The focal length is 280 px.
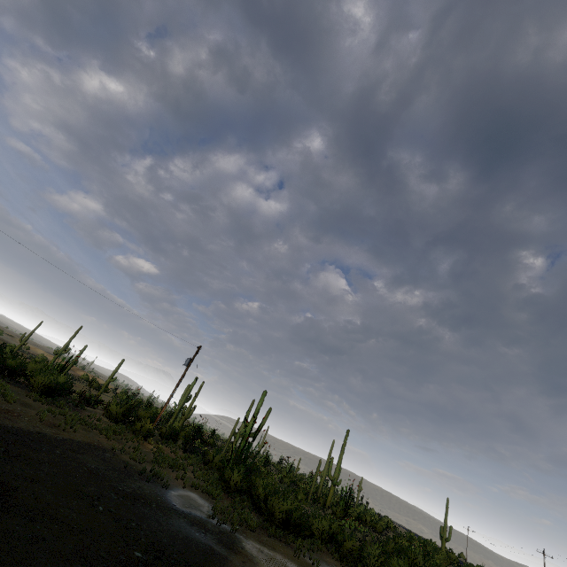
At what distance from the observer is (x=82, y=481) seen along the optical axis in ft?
29.1

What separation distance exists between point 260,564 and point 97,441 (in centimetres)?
1071

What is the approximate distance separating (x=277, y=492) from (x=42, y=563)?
18507 millimetres

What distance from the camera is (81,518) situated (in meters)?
6.68

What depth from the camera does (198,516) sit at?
1125cm

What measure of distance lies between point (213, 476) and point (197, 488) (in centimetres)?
392

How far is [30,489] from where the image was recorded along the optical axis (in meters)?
6.82

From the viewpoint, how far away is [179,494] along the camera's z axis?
42.7 ft

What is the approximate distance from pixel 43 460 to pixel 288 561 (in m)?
9.96

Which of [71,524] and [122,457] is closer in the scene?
[71,524]

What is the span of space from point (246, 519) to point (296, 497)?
23.9 metres

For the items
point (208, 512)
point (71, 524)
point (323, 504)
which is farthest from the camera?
point (323, 504)

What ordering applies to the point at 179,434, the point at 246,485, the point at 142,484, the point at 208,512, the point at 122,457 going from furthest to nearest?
the point at 179,434, the point at 246,485, the point at 122,457, the point at 208,512, the point at 142,484

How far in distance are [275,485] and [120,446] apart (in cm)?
1043

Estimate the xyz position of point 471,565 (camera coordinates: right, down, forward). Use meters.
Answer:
(23.97, 35.92, 36.09)

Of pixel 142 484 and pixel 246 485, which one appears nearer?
pixel 142 484

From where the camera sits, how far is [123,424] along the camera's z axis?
22.0 meters

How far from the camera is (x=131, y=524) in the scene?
25.4 ft

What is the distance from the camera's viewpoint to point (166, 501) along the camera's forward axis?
11125 mm

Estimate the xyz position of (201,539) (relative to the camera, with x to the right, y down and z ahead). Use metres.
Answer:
(-2.64, 8.26, 9.13)

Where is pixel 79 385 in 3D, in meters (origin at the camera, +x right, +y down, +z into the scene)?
(-37.32, 18.70, 51.81)

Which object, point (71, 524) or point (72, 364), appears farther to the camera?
point (72, 364)

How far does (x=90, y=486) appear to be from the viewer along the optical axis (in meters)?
8.77
